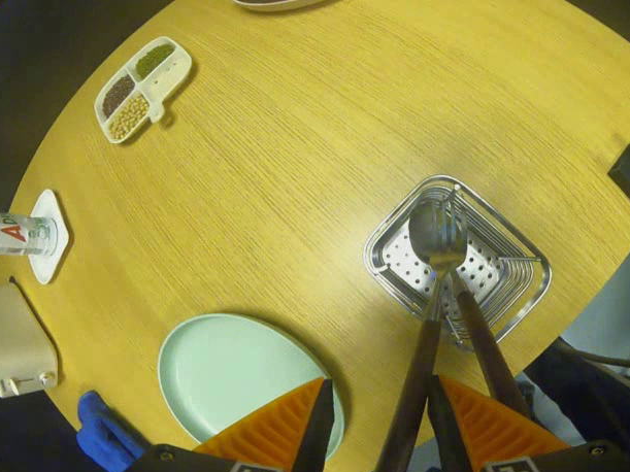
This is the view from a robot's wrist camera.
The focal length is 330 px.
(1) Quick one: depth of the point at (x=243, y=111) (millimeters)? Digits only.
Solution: 333
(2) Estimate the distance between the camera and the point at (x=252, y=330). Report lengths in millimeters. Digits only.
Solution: 284
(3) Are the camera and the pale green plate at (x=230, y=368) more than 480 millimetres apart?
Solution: no
